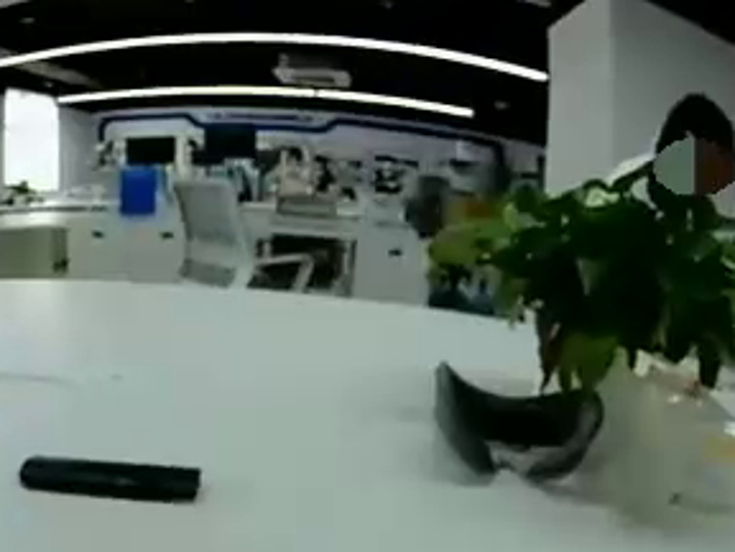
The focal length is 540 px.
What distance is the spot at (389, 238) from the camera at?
approximately 2.8 m

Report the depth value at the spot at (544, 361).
approximately 0.5 m

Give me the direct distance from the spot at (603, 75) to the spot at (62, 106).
approximately 5.4 m

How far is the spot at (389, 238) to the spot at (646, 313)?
approximately 2.3 m

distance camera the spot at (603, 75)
approximately 2.6 m

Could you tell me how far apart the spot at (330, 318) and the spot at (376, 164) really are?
approximately 4.7 m

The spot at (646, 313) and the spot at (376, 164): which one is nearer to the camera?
the spot at (646, 313)

